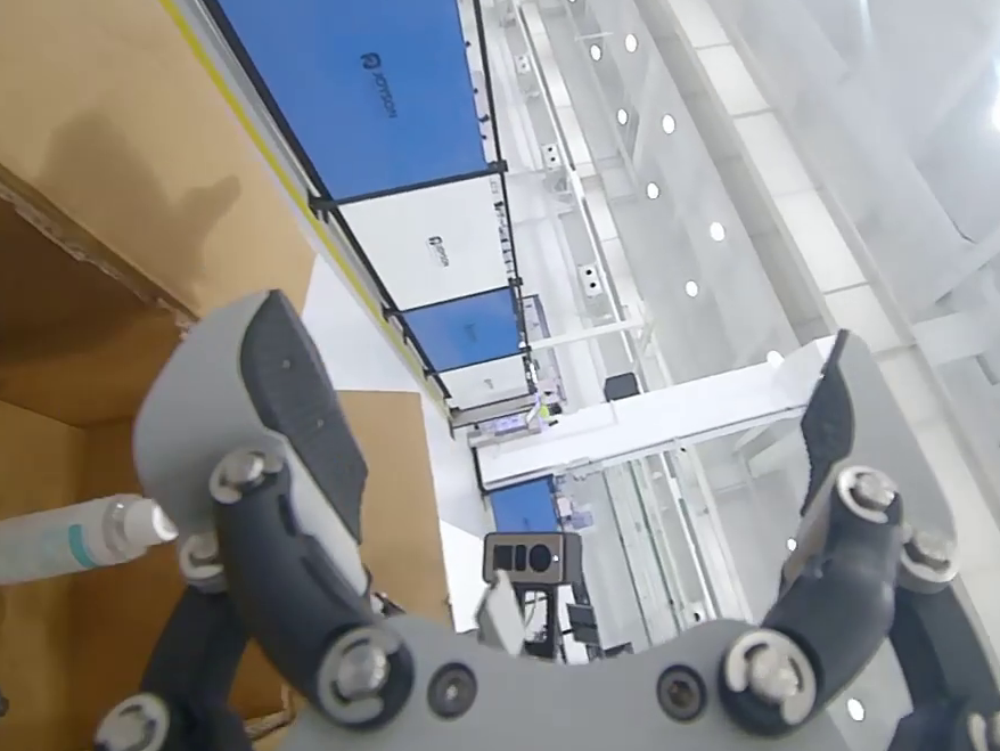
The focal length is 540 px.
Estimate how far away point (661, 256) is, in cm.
738.6
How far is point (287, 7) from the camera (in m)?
2.138
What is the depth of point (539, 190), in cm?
755.0
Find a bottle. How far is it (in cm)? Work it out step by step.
Position in the image: (60, 539)
Edges: (66, 507), (80, 572)
Size in pixels = sqrt((80 - 66)^2 + (572 - 507)^2) = 66 px
Real size ≈ 3.8 cm
Distance from the camera = focal length * real size / size in pixels = 540 * 3.8 / 66 = 31.1 cm
